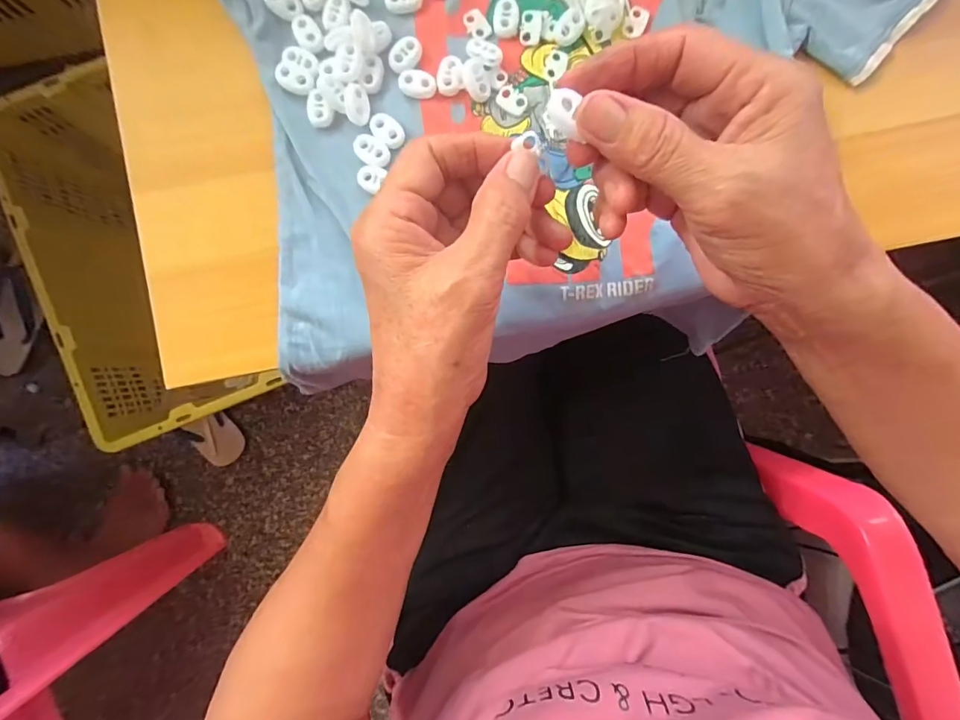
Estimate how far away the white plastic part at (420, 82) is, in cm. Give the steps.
Endpoints: (398, 83), (436, 83)
True span ≈ 2.3 cm
Apparent span = 436 - 398 = 38 px
Focal length ≈ 440 px
Depth = focal length · true span / apparent span = 440 · 2.3 / 38 = 26.6 cm
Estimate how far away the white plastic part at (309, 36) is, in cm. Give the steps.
Endpoints: (297, 15), (318, 52)
True span ≈ 2.5 cm
Apparent span = √((318 - 297)² + (52 - 15)²) = 43 px
Depth = focal length · true span / apparent span = 440 · 2.5 / 43 = 25.6 cm
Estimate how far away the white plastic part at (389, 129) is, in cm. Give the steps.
Endpoints: (371, 117), (404, 143)
True span ≈ 2.5 cm
Apparent span = √((404 - 371)² + (143 - 117)²) = 42 px
Depth = focal length · true span / apparent span = 440 · 2.5 / 42 = 26.2 cm
